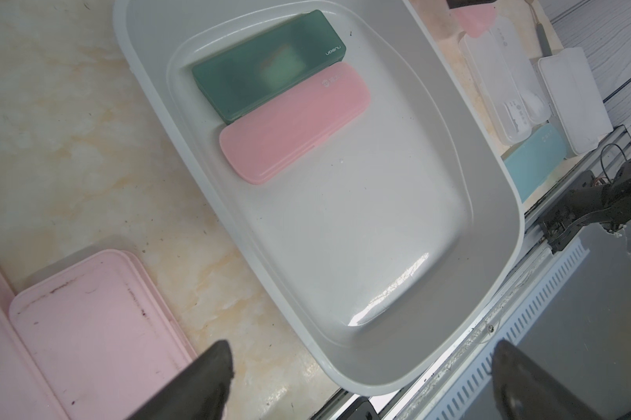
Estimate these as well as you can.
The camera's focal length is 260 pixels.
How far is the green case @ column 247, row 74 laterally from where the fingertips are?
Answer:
Left 0.128 m
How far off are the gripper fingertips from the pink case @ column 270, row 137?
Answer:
0.273 m
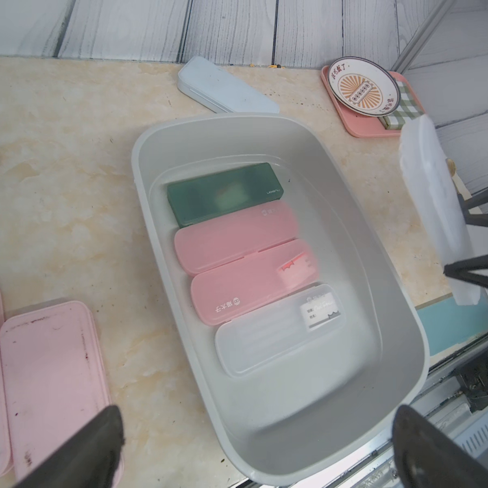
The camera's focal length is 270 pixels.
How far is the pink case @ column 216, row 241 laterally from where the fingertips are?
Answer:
Left 0.048 m
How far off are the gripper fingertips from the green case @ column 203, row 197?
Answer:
0.372 m
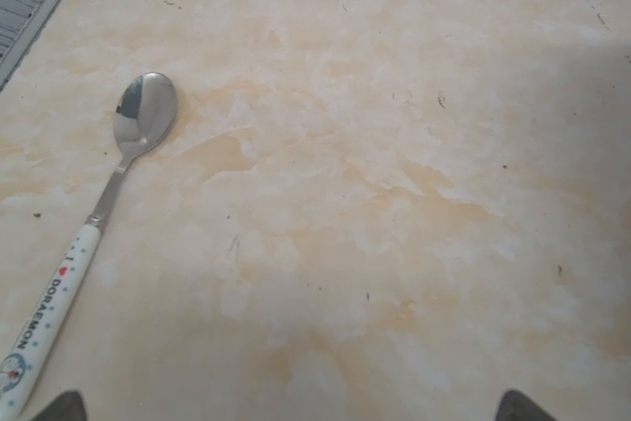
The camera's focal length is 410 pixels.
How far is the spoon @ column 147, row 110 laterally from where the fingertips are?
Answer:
Left 0.072 m
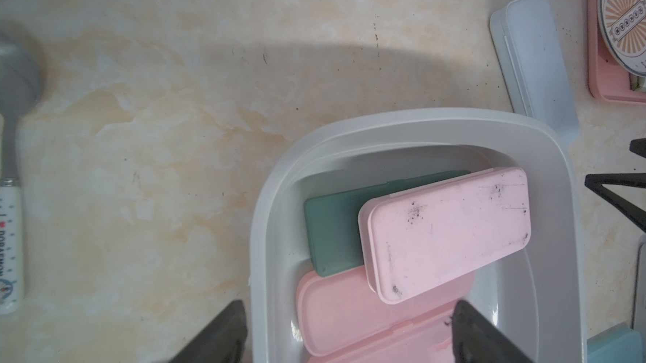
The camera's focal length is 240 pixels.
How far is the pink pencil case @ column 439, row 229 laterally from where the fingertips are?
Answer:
Right 0.091 m
